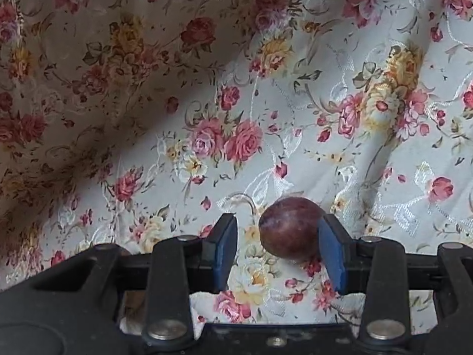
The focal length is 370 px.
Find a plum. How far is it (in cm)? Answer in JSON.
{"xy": [289, 222], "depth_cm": 18.9}
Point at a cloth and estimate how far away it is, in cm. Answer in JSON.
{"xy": [400, 16], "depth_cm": 21.6}
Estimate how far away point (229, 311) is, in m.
0.213
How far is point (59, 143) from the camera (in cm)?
27.8
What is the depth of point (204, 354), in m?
0.051
